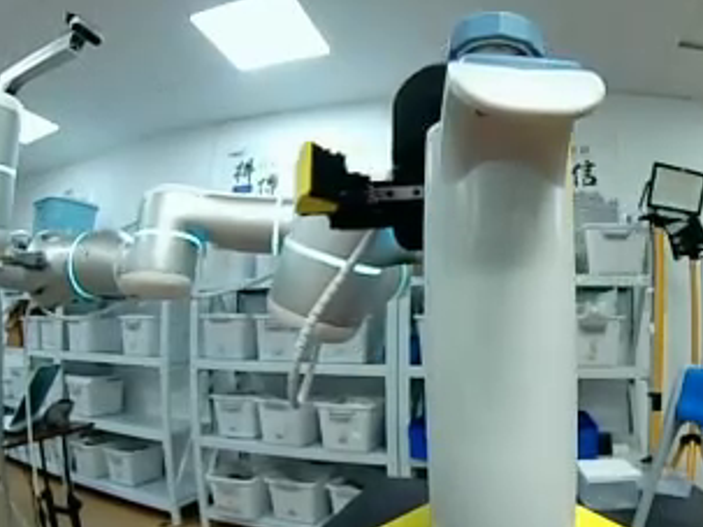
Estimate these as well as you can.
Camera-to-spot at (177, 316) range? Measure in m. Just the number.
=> 2.93
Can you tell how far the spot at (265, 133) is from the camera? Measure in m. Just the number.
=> 3.35
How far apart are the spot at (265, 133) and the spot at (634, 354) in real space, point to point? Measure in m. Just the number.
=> 2.75
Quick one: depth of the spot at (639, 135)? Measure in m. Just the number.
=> 2.50
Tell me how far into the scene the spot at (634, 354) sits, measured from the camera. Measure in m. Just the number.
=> 2.20
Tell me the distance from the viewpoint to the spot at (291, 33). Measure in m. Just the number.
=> 2.41
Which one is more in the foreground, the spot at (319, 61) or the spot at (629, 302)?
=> spot at (629, 302)
